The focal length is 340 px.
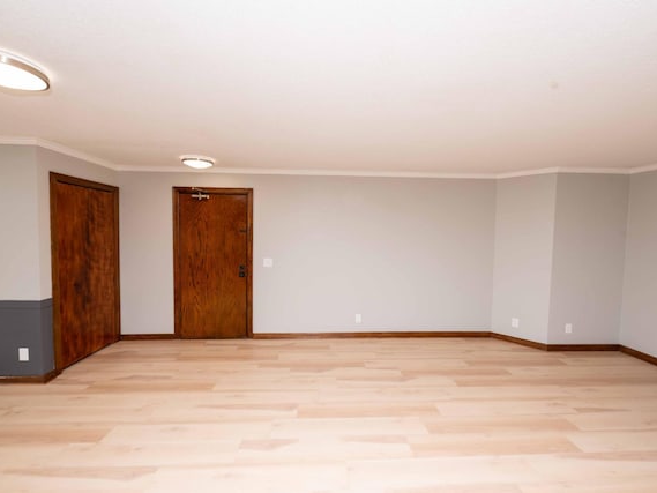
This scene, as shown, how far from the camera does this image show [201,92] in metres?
1.91

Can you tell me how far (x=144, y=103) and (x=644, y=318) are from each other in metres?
5.35

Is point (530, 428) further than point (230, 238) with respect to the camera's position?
No

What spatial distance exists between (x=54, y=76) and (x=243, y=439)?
2.40m

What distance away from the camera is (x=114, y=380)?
10.5 ft

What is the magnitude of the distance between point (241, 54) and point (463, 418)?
282 centimetres

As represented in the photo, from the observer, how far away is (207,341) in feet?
14.4

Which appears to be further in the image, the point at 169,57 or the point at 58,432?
the point at 58,432

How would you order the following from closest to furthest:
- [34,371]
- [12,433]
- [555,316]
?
[12,433]
[34,371]
[555,316]

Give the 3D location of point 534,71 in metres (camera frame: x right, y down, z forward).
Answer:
(0.96, -0.82, 1.60)

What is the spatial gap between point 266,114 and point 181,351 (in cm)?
303

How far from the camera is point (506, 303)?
4516 millimetres

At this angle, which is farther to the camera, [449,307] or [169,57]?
[449,307]

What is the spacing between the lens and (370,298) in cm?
455

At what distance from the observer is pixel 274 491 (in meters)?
1.88

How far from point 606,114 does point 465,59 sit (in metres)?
1.36

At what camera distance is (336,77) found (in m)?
1.69

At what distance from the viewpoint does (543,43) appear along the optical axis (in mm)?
1368

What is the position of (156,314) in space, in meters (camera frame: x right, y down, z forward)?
(-2.21, 0.87, 4.37)

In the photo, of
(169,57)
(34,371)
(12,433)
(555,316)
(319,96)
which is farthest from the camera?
(555,316)

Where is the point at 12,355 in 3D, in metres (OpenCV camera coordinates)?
(-2.87, 0.99, 3.09)

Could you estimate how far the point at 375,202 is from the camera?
14.8 feet

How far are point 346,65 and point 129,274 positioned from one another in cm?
396
